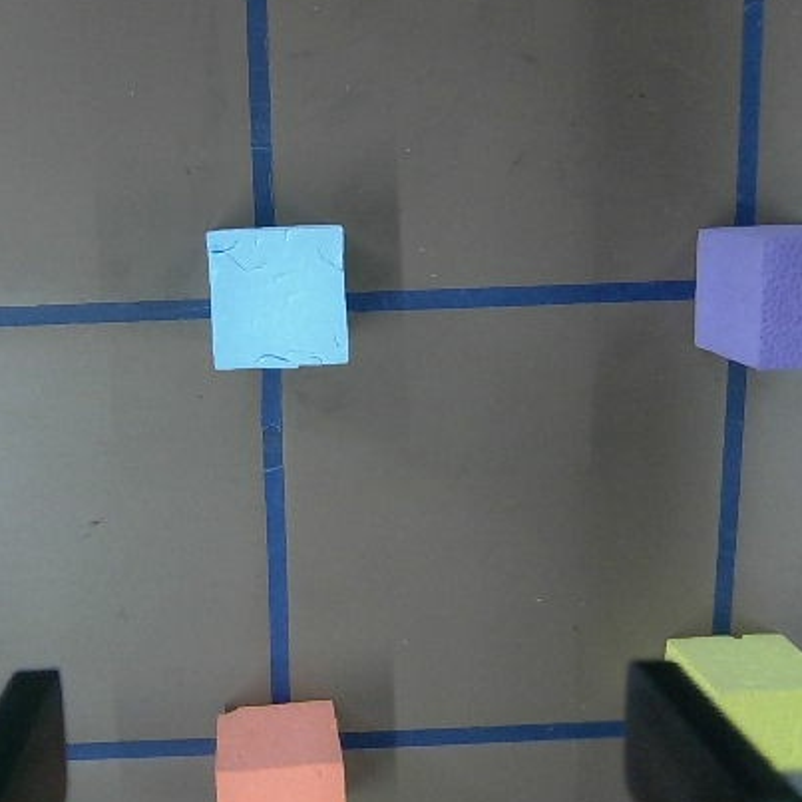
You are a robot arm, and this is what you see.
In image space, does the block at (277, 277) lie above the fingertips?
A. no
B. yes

B.

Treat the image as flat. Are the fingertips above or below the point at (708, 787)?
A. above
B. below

A.

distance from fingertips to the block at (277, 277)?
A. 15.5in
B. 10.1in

B.

